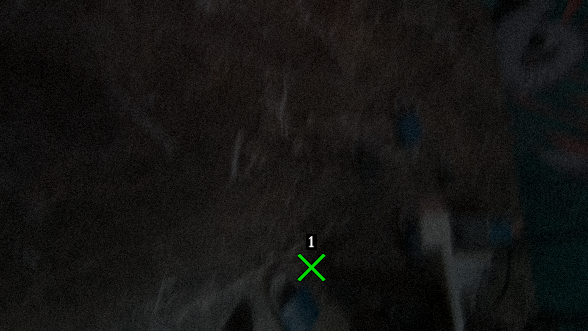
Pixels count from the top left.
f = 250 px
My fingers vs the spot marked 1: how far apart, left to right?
Right by 1.7 cm.
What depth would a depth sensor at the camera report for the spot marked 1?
26.8 cm.
